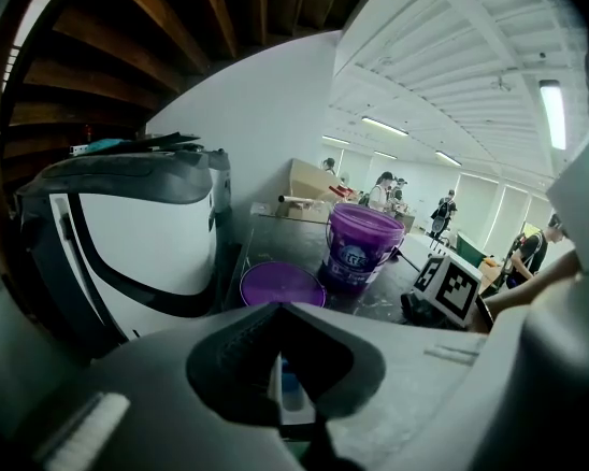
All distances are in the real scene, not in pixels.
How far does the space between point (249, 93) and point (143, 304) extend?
63.12 inches

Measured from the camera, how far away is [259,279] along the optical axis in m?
0.32

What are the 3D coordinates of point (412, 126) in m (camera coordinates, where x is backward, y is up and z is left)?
(-2.790, 2.335, -2.685)

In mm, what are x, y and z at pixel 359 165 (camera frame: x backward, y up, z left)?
(-4914, 2260, -2164)

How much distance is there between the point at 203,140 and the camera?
46.79 inches

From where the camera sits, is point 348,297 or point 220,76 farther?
point 220,76

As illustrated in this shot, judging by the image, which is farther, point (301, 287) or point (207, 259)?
point (207, 259)

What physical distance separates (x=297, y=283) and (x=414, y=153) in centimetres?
573.5

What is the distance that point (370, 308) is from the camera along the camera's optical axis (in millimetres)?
320

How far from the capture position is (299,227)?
0.64 m

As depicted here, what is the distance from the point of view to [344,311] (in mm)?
302

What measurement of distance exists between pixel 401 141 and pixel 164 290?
5497 millimetres

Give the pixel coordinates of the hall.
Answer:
(392, 194)

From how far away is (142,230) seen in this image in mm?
270

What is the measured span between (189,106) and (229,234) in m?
1.23

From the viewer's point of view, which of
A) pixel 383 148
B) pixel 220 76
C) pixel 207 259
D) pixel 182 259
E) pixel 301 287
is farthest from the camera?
pixel 383 148

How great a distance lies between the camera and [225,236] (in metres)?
1.21

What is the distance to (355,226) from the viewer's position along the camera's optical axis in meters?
0.30
